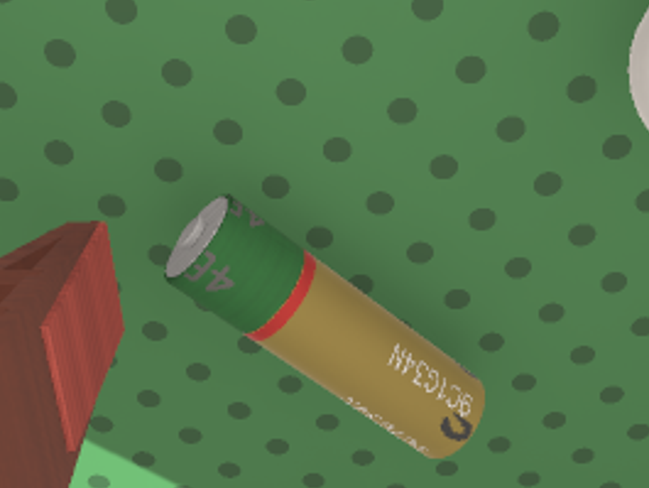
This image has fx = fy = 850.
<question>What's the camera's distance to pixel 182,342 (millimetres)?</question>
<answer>137</answer>
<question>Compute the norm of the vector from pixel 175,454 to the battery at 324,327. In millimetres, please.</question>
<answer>51</answer>
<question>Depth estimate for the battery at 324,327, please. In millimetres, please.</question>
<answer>117</answer>
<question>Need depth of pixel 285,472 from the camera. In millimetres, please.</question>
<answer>154</answer>
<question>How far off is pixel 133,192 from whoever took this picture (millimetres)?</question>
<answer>121</answer>
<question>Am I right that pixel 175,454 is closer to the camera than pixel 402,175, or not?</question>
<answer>nope</answer>
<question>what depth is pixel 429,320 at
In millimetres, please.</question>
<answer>133</answer>
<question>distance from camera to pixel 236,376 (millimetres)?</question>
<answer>141</answer>
